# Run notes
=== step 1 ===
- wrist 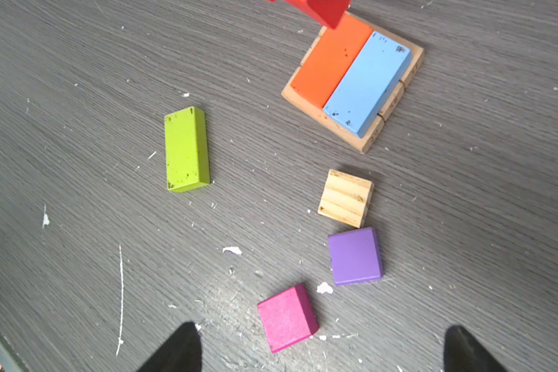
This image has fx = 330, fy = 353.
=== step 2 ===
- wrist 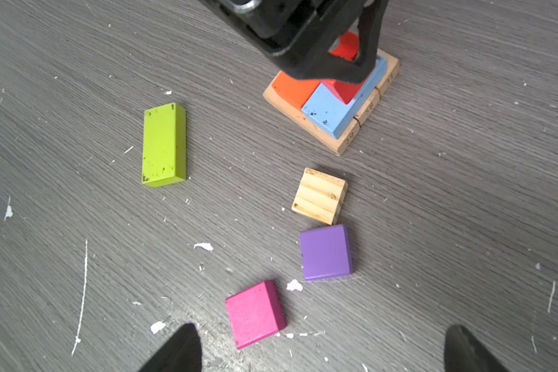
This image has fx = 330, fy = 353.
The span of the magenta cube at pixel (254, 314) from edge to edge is 3.3 cm.
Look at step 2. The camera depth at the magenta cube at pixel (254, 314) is 20.9 cm.
